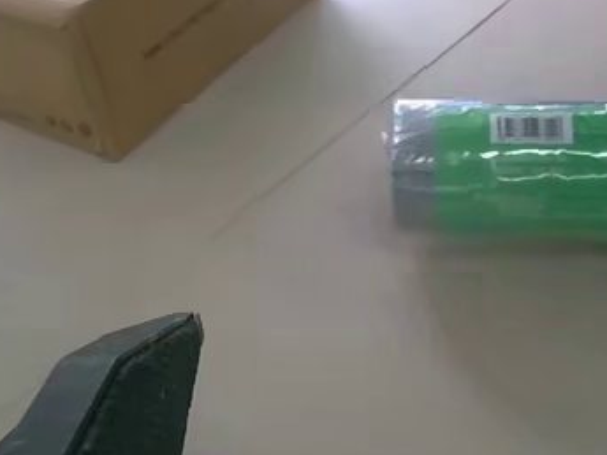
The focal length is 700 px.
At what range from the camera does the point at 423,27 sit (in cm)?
43.4

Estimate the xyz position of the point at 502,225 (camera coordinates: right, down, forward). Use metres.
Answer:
(0.079, -0.001, 0.273)

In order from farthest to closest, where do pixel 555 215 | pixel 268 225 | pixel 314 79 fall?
pixel 314 79
pixel 268 225
pixel 555 215

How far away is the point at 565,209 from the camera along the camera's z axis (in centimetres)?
26.3

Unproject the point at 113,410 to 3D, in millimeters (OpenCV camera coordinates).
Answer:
(-19, 18, 70)

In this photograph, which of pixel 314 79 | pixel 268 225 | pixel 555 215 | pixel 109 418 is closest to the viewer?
pixel 109 418

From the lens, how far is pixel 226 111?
1.333 feet

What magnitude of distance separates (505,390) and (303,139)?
184 millimetres

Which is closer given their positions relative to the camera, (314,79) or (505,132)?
(505,132)

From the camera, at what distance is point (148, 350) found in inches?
3.25

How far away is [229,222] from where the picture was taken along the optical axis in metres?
0.34

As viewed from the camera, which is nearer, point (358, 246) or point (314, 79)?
point (358, 246)

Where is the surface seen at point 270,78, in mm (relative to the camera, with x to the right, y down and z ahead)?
(-19, -87, 424)

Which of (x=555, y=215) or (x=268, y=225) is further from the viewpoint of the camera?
(x=268, y=225)

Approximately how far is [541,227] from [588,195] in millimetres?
22

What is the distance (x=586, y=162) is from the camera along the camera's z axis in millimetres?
257

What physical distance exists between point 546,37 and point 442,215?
18.5 centimetres

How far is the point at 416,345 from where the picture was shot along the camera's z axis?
0.27 m

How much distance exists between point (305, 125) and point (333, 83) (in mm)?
40

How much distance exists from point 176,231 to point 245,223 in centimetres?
3.4

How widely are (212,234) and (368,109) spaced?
114 millimetres

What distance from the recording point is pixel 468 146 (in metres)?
0.27

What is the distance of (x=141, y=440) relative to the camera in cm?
7.6
